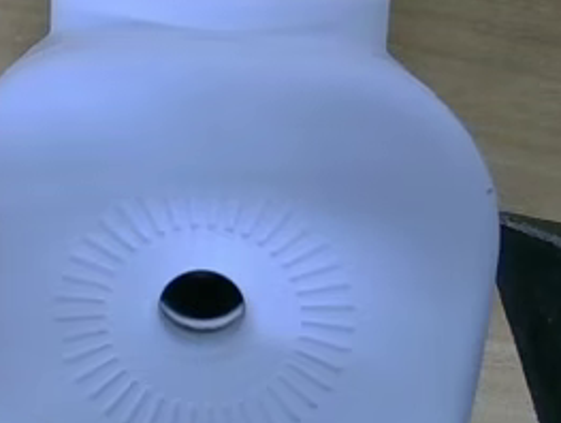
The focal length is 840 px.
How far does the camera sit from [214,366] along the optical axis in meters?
0.087

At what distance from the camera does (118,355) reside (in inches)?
3.34

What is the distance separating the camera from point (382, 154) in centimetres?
8.1

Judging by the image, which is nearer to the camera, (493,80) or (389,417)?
(389,417)

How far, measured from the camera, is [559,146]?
122 mm

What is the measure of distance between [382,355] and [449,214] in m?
0.016

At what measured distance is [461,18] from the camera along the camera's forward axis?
0.114 m

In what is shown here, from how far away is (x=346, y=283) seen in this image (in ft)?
0.275

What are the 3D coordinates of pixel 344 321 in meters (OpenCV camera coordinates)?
(0.006, 0.011, 0.086)

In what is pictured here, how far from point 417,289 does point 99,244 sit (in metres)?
0.032

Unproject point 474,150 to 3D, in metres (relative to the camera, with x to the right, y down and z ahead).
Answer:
(0.019, -0.006, 0.087)

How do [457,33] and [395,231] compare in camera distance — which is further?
[457,33]

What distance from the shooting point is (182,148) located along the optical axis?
0.078 metres

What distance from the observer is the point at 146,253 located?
0.080 meters

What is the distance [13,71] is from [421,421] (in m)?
0.055

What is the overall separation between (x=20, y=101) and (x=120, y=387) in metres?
0.031

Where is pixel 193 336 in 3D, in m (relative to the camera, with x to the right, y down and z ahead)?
(-0.009, 0.013, 0.085)

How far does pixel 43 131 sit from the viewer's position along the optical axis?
3.03 inches

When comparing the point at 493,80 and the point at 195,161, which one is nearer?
the point at 195,161

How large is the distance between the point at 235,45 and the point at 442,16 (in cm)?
4.2
